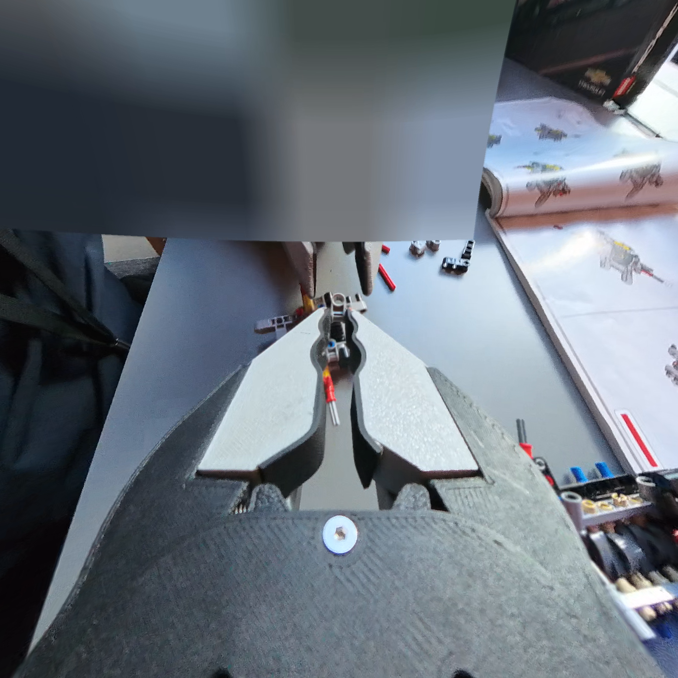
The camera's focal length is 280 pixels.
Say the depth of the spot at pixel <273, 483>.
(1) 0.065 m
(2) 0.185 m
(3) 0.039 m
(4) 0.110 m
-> (1) 0.065 m
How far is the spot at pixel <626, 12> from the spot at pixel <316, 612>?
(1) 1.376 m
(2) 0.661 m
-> (2) 0.661 m
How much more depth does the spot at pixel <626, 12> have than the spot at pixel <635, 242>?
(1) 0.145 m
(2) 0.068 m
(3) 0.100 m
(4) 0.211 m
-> (3) 0.100 m
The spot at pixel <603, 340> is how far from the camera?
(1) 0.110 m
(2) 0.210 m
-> (2) 0.210 m
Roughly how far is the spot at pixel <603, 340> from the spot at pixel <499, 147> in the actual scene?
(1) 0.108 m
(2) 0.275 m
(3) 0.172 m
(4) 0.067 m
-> (2) 0.275 m
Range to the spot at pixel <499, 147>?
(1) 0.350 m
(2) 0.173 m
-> (1) 0.350 m
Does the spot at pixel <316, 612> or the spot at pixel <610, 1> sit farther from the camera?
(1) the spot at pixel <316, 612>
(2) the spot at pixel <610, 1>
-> (2) the spot at pixel <610, 1>
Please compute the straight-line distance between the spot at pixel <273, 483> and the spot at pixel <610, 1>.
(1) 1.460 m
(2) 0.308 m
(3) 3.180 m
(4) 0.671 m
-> (4) 0.671 m
